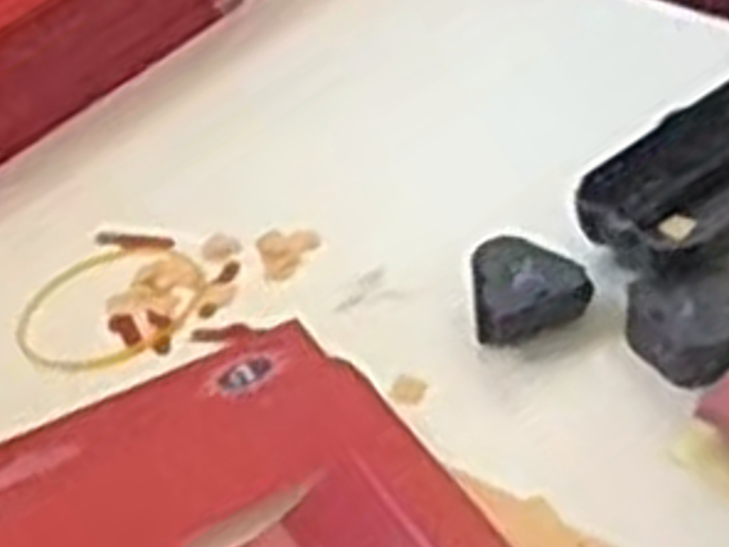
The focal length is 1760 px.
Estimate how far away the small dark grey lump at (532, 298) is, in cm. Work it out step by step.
Edges: (471, 291), (594, 291)
Actual size ~ 4.0 cm
Size in pixels = 594 - 471 = 123 px
Distance = focal length * actual size / size in pixels = 1760 * 4.0 / 123 = 57.2 cm
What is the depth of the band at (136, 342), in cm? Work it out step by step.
Edges: (18, 346), (179, 254)
Actual size ~ 6.3 cm
Size in pixels = sqrt((179 - 18)**2 + (346 - 254)**2) = 185 px
Distance = focal length * actual size / size in pixels = 1760 * 6.3 / 185 = 59.9 cm
